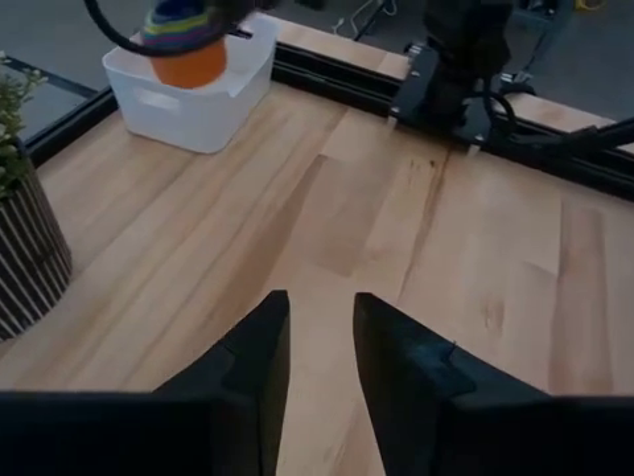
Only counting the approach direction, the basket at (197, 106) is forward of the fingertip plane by 355mm.
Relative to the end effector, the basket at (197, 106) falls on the left.
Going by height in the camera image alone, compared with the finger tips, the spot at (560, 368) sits lower.
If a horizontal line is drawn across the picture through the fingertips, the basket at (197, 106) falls above it.
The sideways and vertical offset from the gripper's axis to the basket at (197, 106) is 106mm left and 38mm up.
